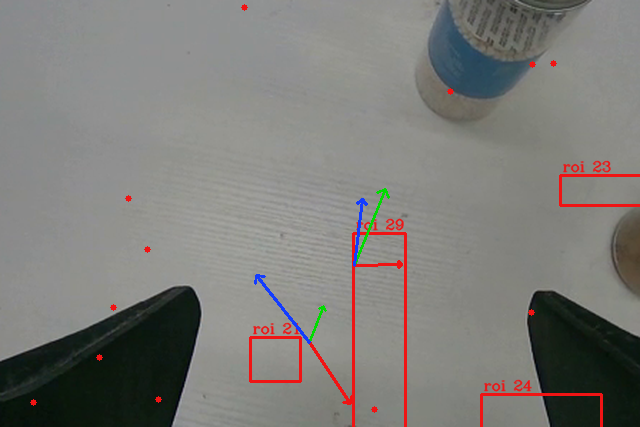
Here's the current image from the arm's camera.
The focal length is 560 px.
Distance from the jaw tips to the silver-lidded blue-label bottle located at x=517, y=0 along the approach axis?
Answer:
5.2 in
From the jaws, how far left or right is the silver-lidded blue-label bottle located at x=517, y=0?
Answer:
Right by 2.3 in
